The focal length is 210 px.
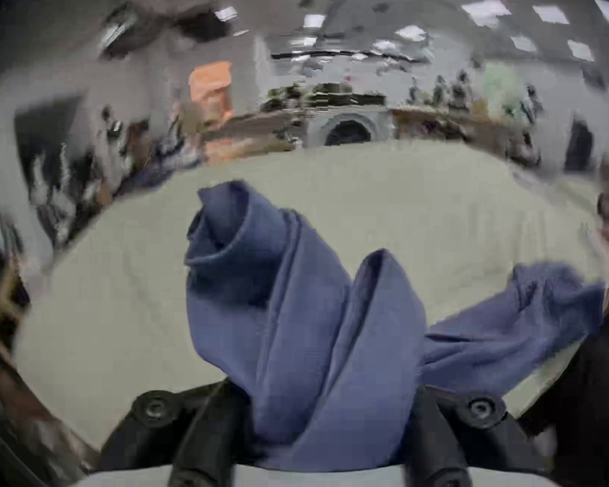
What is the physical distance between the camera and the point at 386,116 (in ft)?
4.125

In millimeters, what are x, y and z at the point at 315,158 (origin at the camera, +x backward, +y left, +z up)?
(-811, -42, 341)

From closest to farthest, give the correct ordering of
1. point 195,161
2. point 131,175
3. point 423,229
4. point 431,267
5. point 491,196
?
point 431,267
point 423,229
point 491,196
point 131,175
point 195,161

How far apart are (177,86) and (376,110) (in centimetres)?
610.3

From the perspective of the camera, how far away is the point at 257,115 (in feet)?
4.621

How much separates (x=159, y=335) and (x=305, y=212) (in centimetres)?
36.5

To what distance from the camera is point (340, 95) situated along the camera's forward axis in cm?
117.0

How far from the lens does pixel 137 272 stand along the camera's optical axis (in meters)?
0.355

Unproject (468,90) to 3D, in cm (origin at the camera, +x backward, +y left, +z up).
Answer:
(-244.8, -303.9, 281.3)

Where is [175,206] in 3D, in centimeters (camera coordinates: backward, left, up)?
(-58.9, 40.9, 11.1)

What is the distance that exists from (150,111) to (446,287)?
6752 mm

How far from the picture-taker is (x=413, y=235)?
354mm

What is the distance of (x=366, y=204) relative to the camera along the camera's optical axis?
1.525 ft

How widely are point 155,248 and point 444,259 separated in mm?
579

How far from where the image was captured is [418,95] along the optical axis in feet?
15.441

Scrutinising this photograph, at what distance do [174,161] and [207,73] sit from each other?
3.461m

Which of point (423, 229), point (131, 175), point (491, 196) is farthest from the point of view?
point (131, 175)

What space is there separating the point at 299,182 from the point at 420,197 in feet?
1.121

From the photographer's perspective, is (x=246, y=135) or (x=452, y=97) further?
(x=452, y=97)

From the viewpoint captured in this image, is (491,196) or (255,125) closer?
(491,196)

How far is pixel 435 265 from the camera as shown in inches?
11.43

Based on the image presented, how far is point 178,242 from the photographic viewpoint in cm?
42.4
